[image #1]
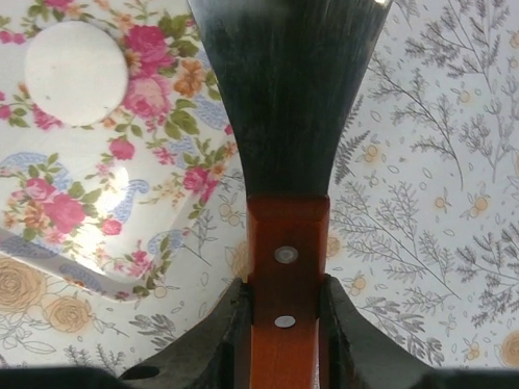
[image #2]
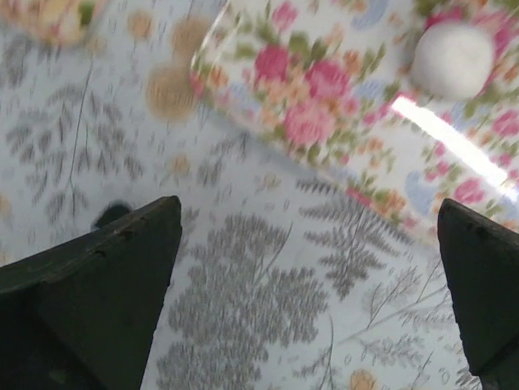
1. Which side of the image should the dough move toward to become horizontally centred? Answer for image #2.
left
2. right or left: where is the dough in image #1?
left
